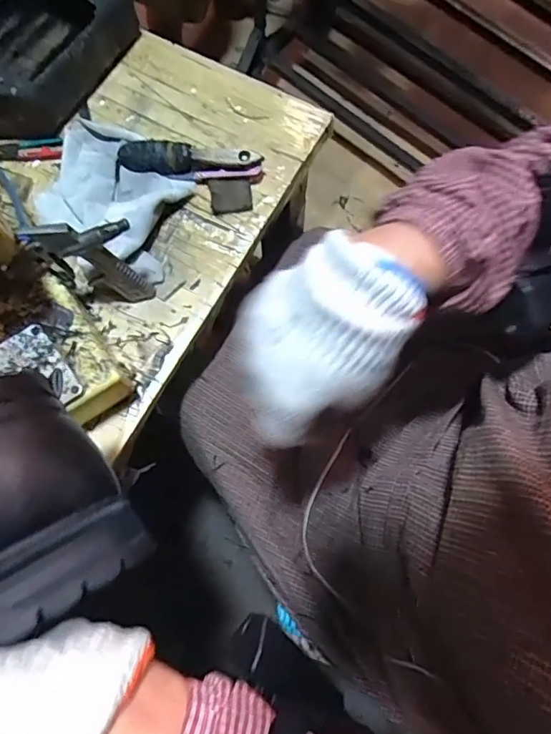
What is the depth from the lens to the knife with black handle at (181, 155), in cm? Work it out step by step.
Edge pixels: (119, 147), (260, 165)
Actual span across the view ≈ 14.8 cm
Span in the image = sqrt((260 - 119)^2 + (165 - 147)^2) = 142 px
Focal length ≈ 500 px
Distance from the camera = focal length * actual span / span in the image = 500 * 14.8 / 142 = 52.1 cm
